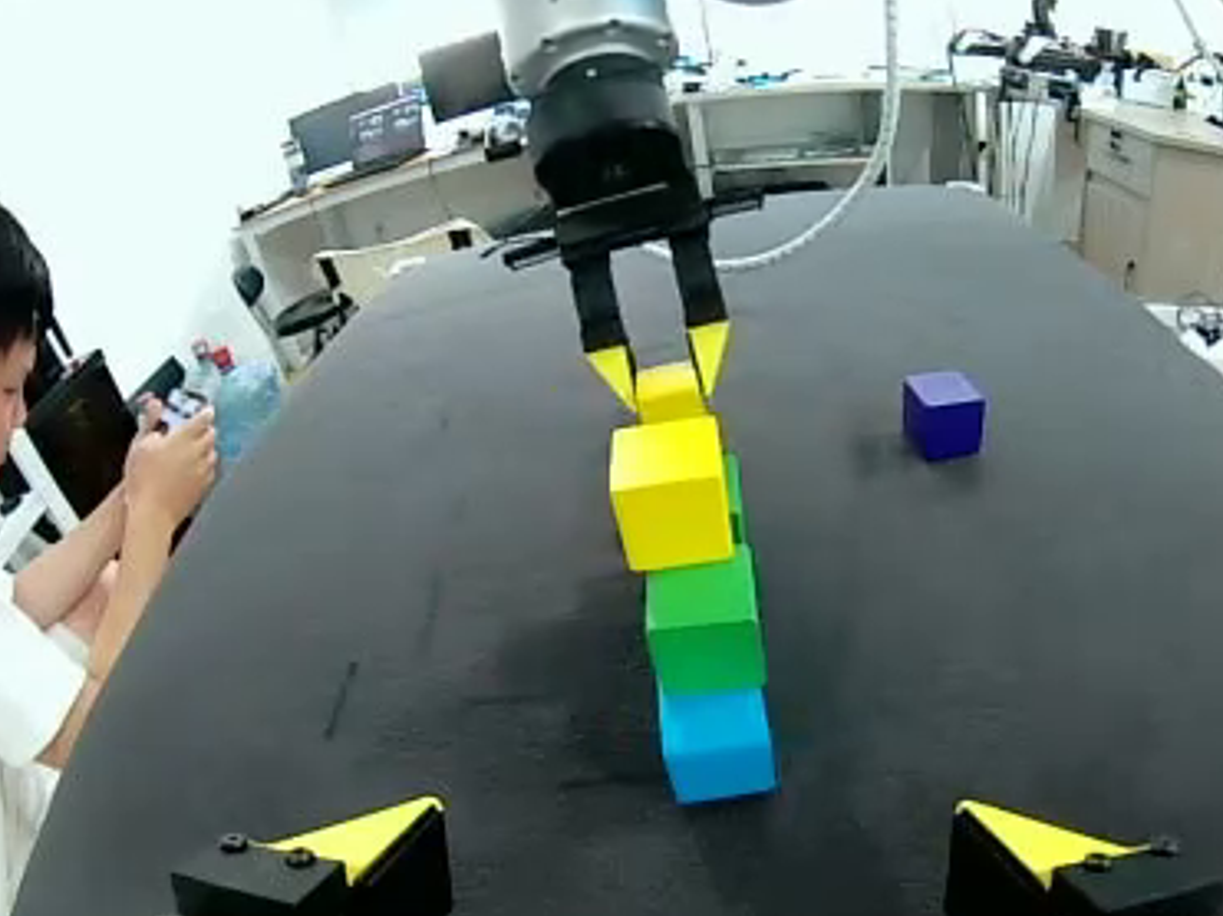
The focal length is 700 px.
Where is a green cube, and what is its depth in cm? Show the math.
Pixel: (703, 634)
Edges: (696, 567), (711, 691)
Size in pixels = sqrt((711 - 696)^2 + (691 - 567)^2) = 125 px
Physical size ≈ 3.6 cm
Distance = focal length * physical size / size in pixels = 700 * 3.6 / 125 = 20.2 cm
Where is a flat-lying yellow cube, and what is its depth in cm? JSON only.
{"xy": [667, 393], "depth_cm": 21.4}
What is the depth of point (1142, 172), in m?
1.388
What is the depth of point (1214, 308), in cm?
154.2
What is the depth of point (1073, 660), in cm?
22.2
